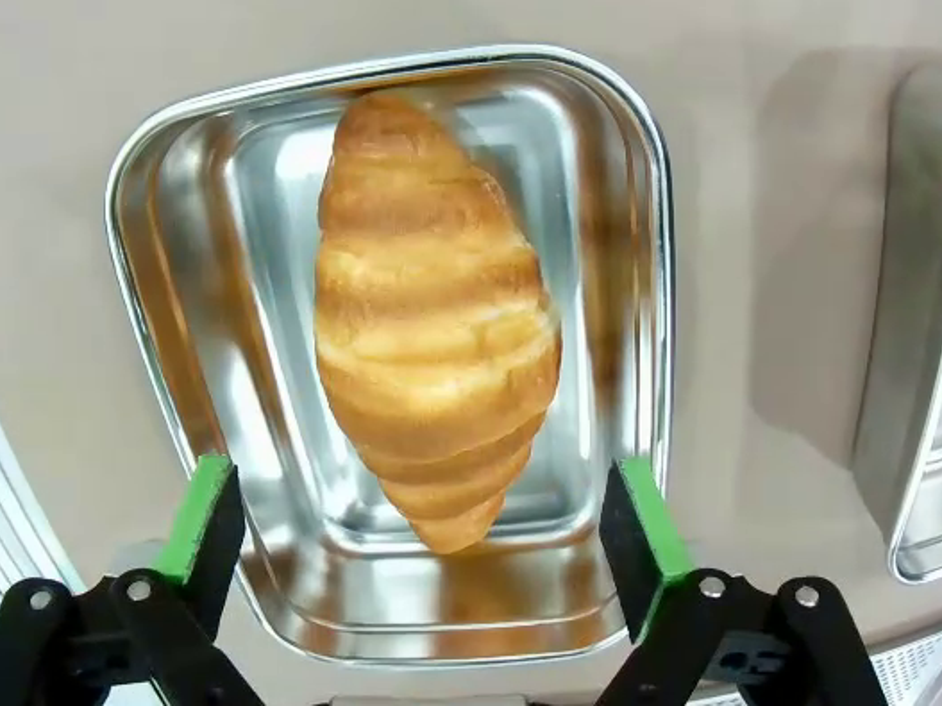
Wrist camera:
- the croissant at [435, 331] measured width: 0.063 meters
